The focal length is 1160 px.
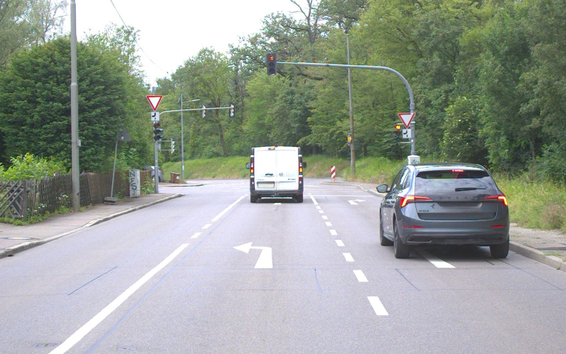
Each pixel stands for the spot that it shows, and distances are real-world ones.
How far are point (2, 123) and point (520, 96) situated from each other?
21094mm

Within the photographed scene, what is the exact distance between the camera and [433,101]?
6154 centimetres

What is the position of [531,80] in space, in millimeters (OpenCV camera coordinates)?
(9089, -3506, 42541)

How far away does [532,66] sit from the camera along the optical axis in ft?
157

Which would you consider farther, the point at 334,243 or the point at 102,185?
the point at 102,185

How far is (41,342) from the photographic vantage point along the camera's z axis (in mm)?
10013

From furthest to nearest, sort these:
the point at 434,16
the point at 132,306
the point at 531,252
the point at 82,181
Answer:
the point at 434,16, the point at 82,181, the point at 531,252, the point at 132,306

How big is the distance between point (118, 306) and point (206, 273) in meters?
3.56

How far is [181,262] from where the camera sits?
17.5 meters

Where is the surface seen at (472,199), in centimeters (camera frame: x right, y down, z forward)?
(270, 32, 1665)

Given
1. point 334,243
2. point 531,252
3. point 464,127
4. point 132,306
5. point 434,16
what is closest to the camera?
point 132,306

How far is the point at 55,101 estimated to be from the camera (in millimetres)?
37844

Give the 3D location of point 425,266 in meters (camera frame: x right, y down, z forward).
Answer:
(2.08, 1.29, 16.95)

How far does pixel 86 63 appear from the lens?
111 ft

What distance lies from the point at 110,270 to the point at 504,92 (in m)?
33.7

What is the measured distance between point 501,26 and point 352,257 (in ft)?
141

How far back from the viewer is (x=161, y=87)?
55.2m

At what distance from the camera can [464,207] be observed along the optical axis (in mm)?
16668

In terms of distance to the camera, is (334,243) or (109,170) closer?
(334,243)

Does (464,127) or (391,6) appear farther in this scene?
(391,6)

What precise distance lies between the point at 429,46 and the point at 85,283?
56591mm

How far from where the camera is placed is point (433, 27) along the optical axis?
204ft

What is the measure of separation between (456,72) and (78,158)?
95.1 ft
